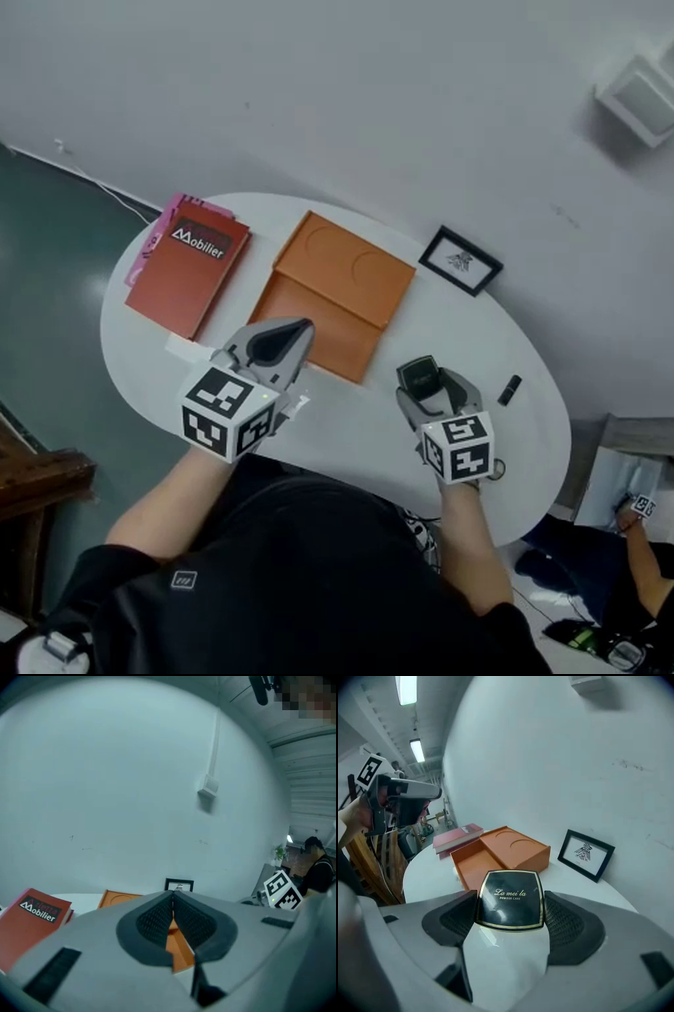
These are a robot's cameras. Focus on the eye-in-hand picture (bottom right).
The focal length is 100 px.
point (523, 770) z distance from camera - 354 mm
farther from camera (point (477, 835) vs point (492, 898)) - point (477, 835)
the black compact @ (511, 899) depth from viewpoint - 84 mm
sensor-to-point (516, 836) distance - 371 mm
